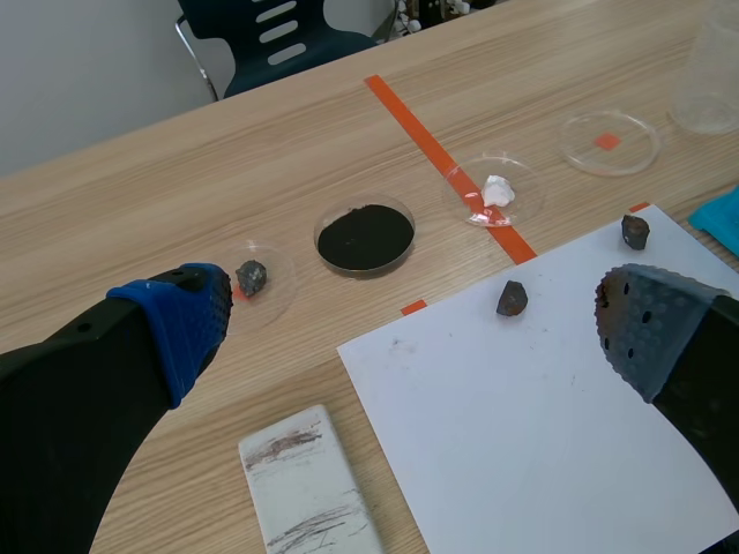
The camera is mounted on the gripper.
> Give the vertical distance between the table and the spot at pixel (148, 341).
about 23.4 cm
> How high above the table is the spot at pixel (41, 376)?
about 25.2 cm
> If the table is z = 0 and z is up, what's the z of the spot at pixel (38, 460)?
about 24.6 cm
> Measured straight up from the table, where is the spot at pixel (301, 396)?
about 0.0 cm
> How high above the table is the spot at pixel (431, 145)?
about 0.0 cm
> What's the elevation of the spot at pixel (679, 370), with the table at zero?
about 21.9 cm
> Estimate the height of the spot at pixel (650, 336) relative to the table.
about 21.8 cm
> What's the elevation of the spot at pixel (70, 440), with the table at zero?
about 24.2 cm
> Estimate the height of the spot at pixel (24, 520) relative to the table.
about 24.4 cm
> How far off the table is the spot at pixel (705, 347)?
about 22.7 cm
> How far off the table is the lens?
about 30.4 cm
